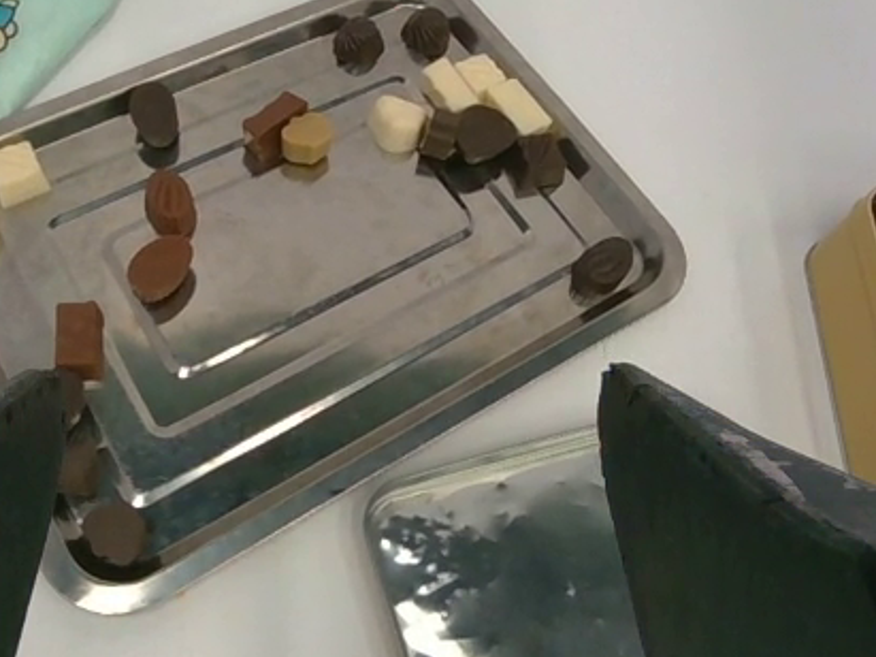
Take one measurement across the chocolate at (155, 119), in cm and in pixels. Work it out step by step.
True size ≈ 3.8 cm
Edges: (143, 84), (165, 149)
Size in the image = √((165 − 143)² + (149 − 84)²) = 69 px
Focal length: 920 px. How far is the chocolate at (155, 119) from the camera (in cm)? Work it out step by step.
Distance = focal length × true size ÷ size in the image = 920 × 3.8 ÷ 69 = 50.7 cm
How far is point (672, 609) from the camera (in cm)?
11.5
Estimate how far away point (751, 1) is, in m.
0.59
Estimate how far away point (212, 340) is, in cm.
43.8
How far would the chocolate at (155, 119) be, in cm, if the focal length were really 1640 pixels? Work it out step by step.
Distance = focal length × true size ÷ size in the image = 1640 × 3.8 ÷ 69 = 90.3 cm
